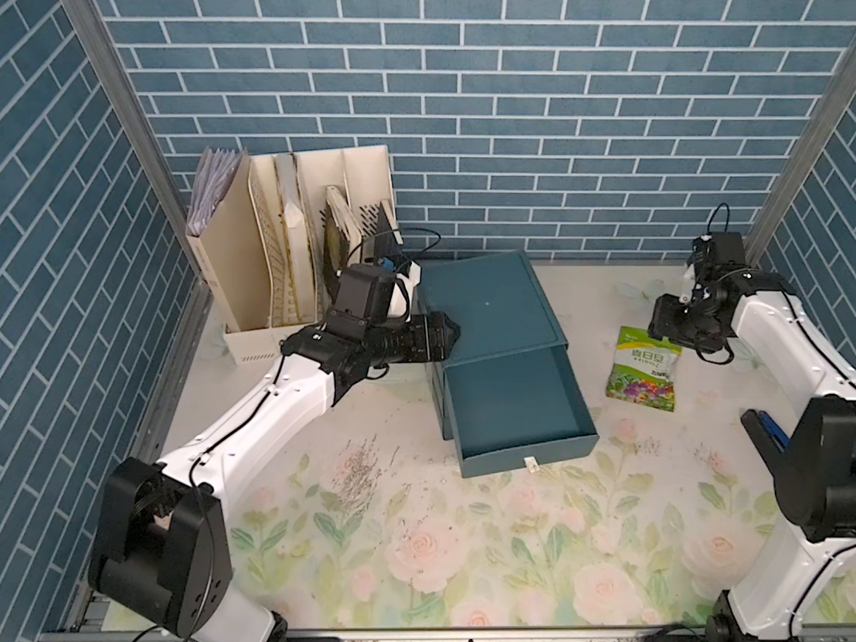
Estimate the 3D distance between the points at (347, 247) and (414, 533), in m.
0.49
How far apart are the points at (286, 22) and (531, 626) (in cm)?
97.0
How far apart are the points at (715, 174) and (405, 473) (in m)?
0.81
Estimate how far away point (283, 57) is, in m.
0.92
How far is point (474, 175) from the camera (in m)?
1.11
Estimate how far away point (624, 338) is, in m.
1.11
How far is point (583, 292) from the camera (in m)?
1.23
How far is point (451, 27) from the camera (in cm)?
88.7
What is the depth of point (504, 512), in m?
0.89
